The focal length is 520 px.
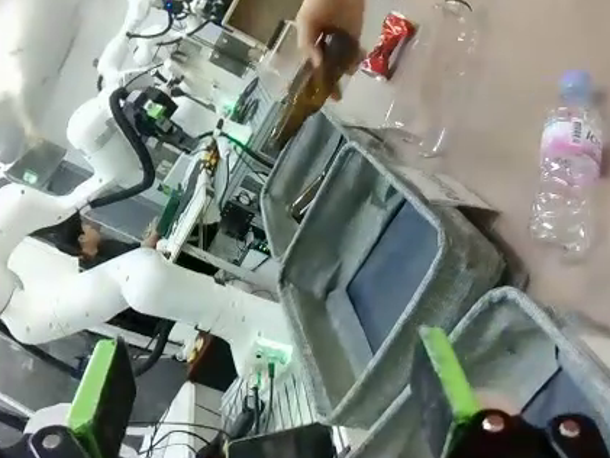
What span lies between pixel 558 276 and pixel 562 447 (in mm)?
356

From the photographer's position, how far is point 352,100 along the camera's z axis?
3.345ft

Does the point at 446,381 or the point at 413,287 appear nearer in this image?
the point at 446,381

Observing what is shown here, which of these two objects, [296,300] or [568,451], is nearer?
[568,451]

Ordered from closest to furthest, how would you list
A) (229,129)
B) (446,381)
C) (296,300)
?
(446,381)
(296,300)
(229,129)

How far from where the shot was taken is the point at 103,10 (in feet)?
16.350

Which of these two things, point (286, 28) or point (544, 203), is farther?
point (286, 28)

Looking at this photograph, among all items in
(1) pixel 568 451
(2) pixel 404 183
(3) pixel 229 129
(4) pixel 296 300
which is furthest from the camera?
(3) pixel 229 129

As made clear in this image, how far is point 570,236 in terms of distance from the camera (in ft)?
1.255

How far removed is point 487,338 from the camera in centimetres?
37.4

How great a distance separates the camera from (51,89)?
5044mm

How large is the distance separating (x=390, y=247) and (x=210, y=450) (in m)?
0.761

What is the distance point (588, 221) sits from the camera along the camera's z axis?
39.4 cm

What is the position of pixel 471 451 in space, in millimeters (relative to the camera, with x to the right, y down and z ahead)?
(32, 42, 91)

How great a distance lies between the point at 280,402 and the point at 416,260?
574 mm

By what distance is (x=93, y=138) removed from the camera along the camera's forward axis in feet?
3.289

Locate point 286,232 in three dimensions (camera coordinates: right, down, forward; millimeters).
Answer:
(-33, 7, 935)

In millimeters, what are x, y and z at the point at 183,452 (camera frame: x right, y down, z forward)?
(-272, 521, 1119)

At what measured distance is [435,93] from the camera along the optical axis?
2.382ft

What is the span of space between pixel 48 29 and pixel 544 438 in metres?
5.131

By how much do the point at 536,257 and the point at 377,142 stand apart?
39.4cm

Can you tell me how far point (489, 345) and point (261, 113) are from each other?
218.5 centimetres

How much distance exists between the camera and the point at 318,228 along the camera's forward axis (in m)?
0.697
